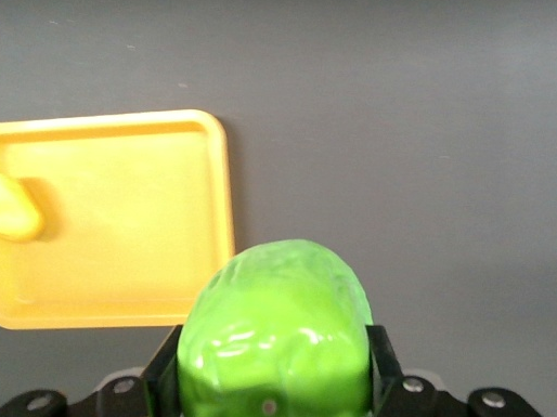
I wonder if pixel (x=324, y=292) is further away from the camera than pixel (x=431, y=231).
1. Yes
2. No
2.

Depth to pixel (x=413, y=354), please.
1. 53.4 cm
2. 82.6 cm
1.

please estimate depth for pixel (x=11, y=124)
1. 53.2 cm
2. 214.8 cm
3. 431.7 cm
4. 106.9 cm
1.

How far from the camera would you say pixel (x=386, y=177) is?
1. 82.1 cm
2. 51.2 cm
2.

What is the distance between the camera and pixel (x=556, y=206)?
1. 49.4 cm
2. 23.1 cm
1.

